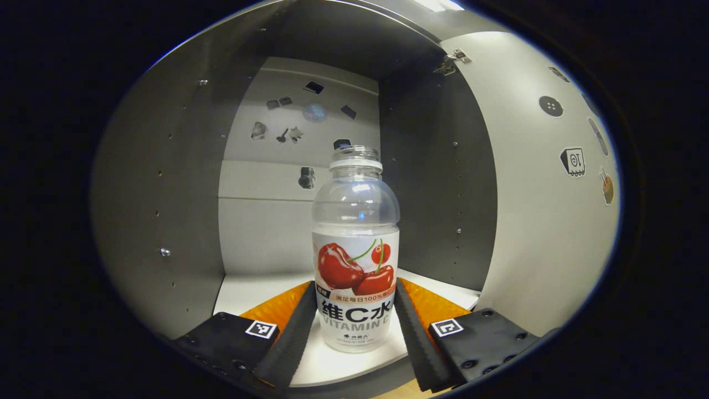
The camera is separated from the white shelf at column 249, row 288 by 0.226m.
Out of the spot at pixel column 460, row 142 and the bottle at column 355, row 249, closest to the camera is the bottle at column 355, row 249.
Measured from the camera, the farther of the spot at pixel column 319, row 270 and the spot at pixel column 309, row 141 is the spot at pixel column 309, row 141.
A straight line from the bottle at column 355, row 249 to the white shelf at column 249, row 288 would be 0.253m long.
